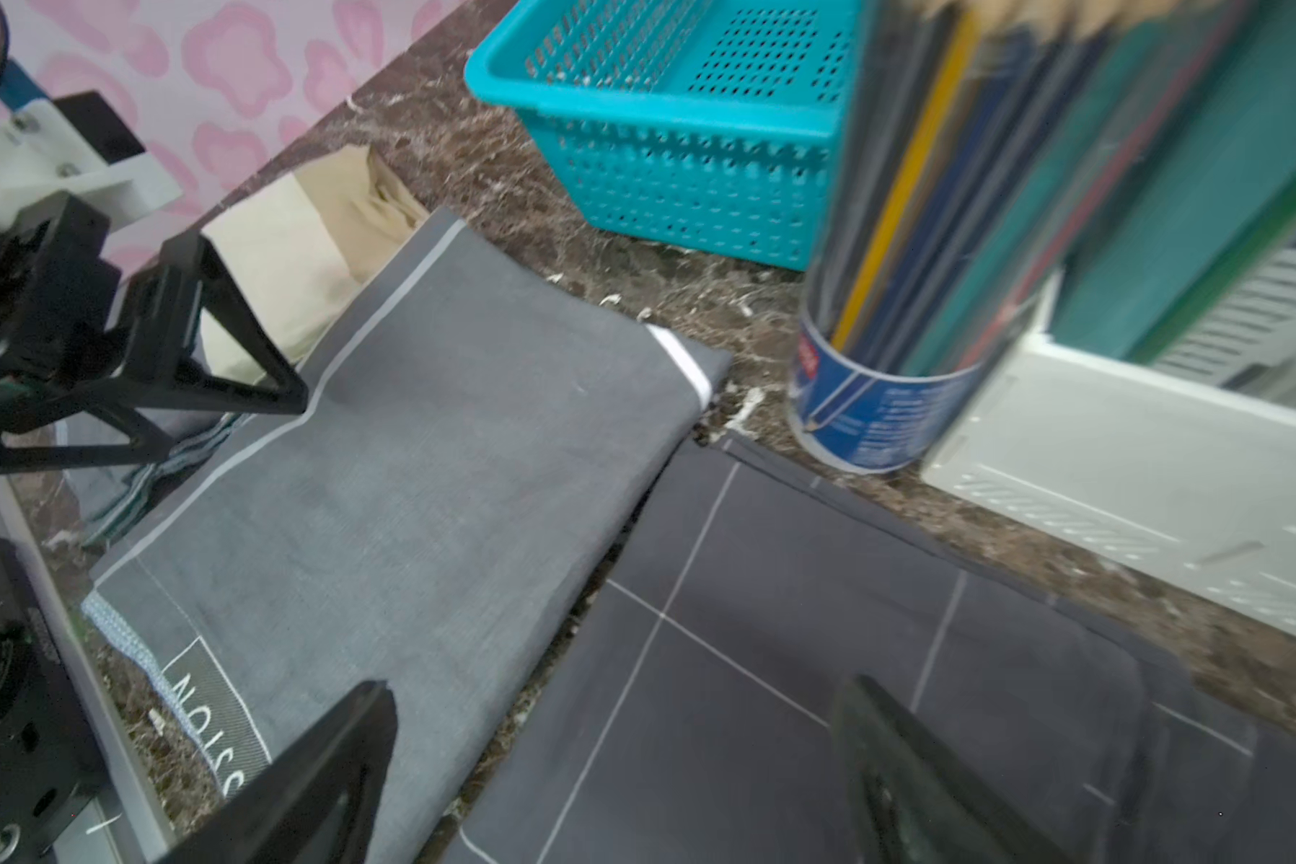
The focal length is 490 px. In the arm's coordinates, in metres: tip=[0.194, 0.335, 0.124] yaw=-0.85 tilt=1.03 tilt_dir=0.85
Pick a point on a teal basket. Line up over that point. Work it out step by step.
Teal basket: pixel (678, 102)
Spot straight below the gripper: (665, 731)
Gap right in the picture ≈ 0.028 m
Gap up in the picture ≈ 0.207 m
Picture right, in the arm's axes = (cos(yaw), sin(yaw)) = (cos(-0.85), sin(-0.85)) = (0.660, -0.751)
Picture up, in the arm's axes = (-sin(yaw), cos(yaw)) = (0.751, 0.660)
Move = gap right · picture right + gap up · picture up = 0.028 · (0.660, -0.751) + 0.207 · (0.751, 0.660) = (0.174, 0.116) m
New position = tip + move = (0.194, 0.335) + (0.174, 0.116) = (0.368, 0.451) m
Length of the move = √(0.174² + 0.116²) = 0.209 m
Already lined up (within 0.02 m)? 0.209 ≥ 0.02, so no
